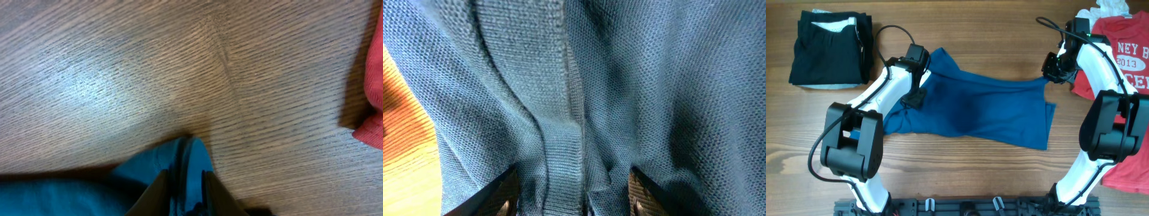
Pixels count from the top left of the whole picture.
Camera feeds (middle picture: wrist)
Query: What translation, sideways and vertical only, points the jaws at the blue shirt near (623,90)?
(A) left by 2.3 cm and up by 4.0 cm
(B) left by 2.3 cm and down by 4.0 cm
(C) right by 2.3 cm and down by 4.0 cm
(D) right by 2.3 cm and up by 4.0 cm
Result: (D) right by 2.3 cm and up by 4.0 cm
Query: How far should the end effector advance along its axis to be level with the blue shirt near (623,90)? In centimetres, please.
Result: 1.4 cm
